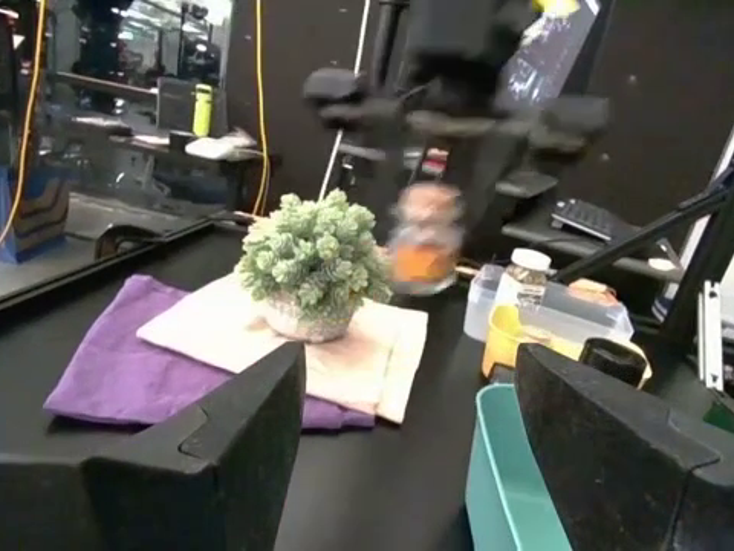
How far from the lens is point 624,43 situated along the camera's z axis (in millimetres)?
2088

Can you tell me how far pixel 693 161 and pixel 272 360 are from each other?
2.62 m

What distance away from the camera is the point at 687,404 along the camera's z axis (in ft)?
1.83

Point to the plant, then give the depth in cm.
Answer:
(314, 262), 43.4 cm

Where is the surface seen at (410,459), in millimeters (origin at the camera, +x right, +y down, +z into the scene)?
(32, 139, 372)

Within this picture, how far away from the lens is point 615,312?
616 mm

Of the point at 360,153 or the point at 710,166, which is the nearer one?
the point at 360,153

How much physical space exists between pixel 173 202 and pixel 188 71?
0.89 metres

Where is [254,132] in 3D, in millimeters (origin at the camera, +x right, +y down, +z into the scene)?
(-627, -794, 2739)

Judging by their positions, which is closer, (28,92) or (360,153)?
(360,153)

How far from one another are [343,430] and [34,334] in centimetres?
28.3

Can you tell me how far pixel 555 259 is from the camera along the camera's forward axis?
0.99 m

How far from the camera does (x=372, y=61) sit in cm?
120.9

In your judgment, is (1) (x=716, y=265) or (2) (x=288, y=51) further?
(2) (x=288, y=51)

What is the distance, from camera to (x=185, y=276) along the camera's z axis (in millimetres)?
606

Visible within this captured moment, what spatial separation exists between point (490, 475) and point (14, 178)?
114.75 inches

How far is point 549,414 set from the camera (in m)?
0.09

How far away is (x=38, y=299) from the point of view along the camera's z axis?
1.526 feet
